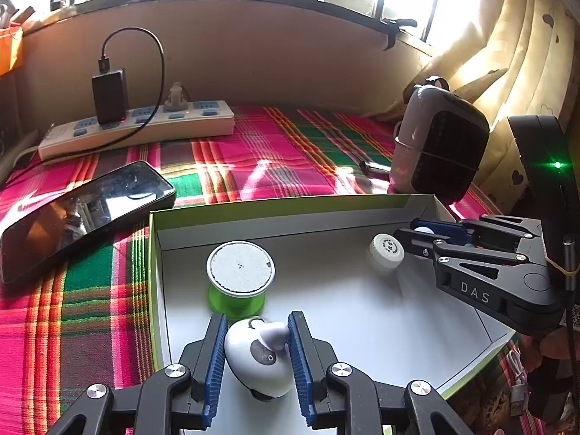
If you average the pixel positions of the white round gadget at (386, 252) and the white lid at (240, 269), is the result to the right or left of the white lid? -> right
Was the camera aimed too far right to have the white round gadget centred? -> no
